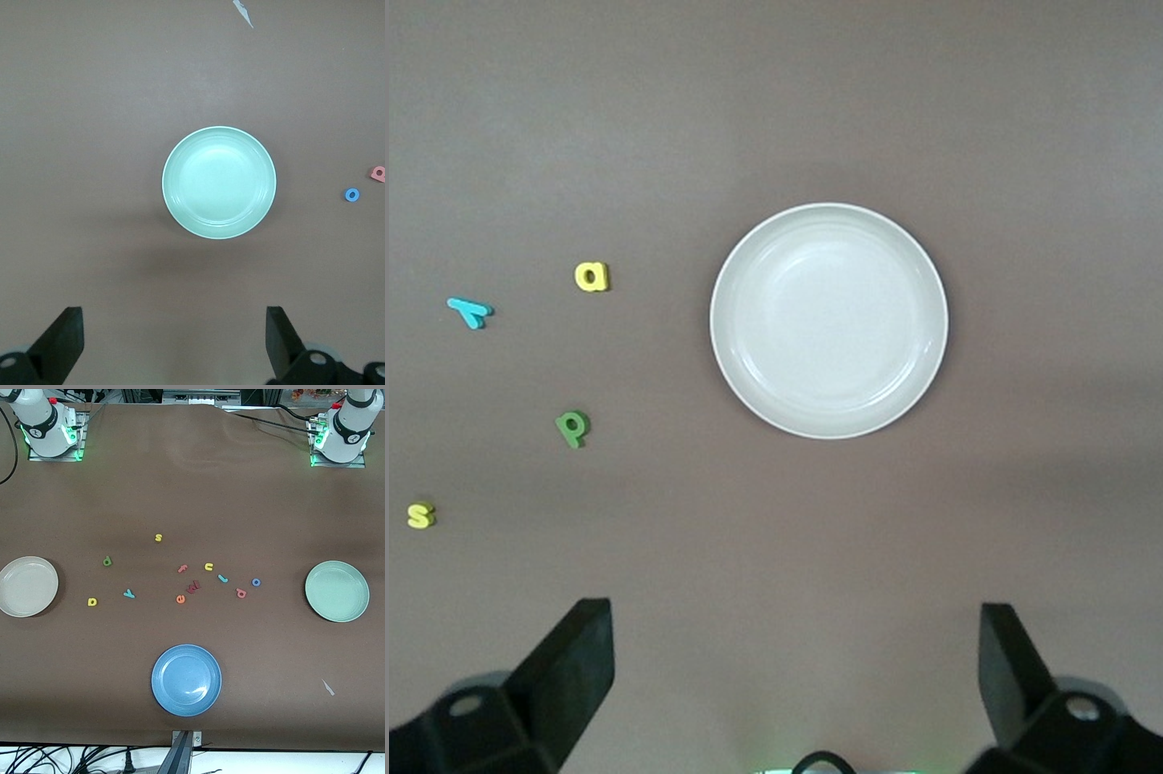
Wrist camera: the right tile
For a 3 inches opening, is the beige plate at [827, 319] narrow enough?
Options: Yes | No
No

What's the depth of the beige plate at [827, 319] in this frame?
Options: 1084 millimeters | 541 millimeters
541 millimeters

